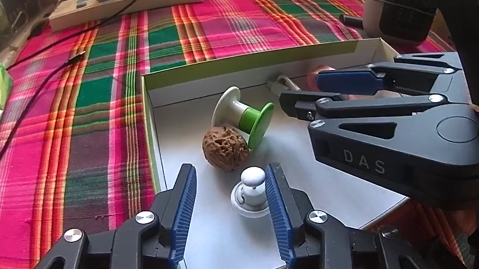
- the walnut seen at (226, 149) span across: 2.8 centimetres
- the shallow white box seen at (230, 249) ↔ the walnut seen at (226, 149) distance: 5.9 centimetres
